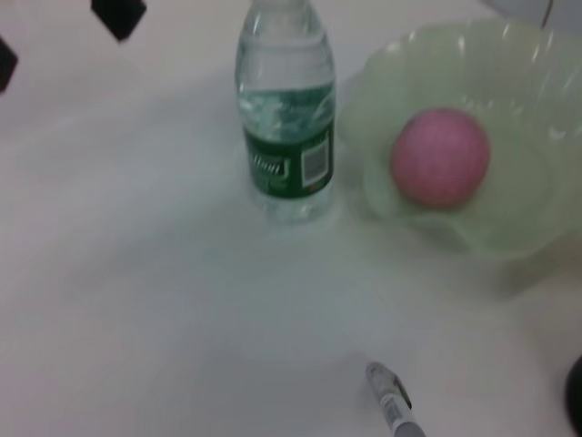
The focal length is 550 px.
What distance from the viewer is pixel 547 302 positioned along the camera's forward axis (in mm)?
346

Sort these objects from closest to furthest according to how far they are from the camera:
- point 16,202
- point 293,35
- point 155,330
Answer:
point 293,35 → point 155,330 → point 16,202

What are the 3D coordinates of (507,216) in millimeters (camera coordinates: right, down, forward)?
(146, -3, 385)

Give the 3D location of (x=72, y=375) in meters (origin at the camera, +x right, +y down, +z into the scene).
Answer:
(-0.134, 0.093, 0.333)

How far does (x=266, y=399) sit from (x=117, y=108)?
0.289m

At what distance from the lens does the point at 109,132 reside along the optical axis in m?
0.459

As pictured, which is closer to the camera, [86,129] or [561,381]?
[561,381]

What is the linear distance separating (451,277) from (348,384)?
0.327 feet

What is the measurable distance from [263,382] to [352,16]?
14.64 inches

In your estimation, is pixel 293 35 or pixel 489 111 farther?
pixel 489 111

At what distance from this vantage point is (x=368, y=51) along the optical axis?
1.660ft

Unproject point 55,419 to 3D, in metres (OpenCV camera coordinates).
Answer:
(-0.137, 0.114, 0.317)

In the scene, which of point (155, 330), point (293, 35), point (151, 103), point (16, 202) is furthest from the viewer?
point (151, 103)

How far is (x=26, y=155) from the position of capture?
44.8 centimetres

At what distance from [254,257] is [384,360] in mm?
111

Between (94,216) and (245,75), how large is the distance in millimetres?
172

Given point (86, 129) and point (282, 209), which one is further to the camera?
point (86, 129)

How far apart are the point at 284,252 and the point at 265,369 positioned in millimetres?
83

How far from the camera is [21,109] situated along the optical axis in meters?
0.481

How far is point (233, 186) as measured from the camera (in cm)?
41.7

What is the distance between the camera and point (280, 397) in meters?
0.318

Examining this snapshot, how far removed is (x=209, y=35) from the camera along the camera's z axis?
0.535m

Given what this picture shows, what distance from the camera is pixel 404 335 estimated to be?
0.338m
